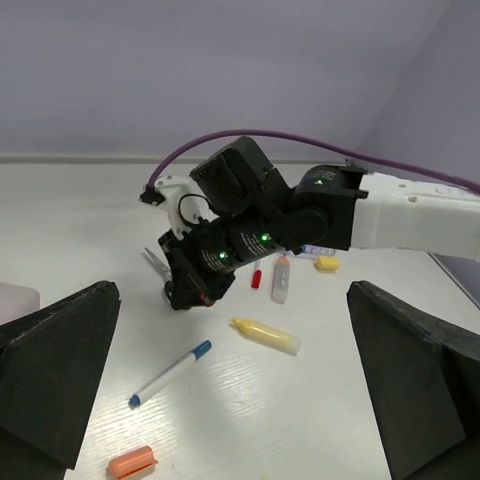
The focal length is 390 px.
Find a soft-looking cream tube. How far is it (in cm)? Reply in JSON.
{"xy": [276, 339], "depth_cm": 54.0}
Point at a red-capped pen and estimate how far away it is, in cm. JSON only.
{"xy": [256, 280], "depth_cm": 60.8}
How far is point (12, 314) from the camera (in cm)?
40.0
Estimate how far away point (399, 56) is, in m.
0.87
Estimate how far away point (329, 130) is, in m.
0.95
